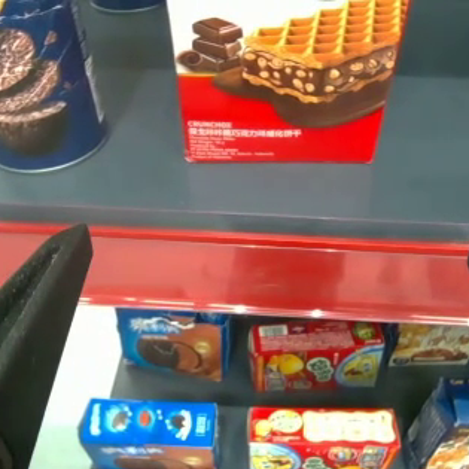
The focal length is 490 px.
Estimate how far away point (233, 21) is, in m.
0.196
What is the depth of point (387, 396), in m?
0.568
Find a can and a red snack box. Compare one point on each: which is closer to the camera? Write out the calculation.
Can: pixel (11, 42), depth ≈ 20.3 cm
Red snack box: pixel (311, 441), depth ≈ 47.5 cm
Depths: 20.3 < 47.5
Closer to the camera: can
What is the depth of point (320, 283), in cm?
22.9
